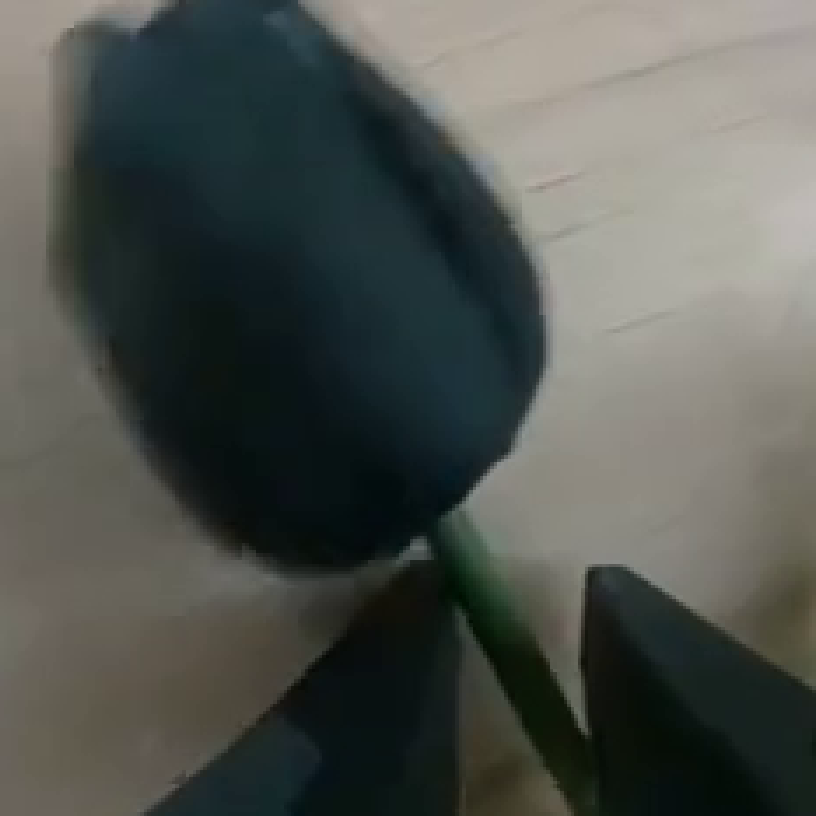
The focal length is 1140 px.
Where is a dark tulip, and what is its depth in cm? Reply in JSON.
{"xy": [288, 250], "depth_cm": 7.7}
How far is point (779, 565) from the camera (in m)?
0.130
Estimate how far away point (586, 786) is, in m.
0.111
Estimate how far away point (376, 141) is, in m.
0.081
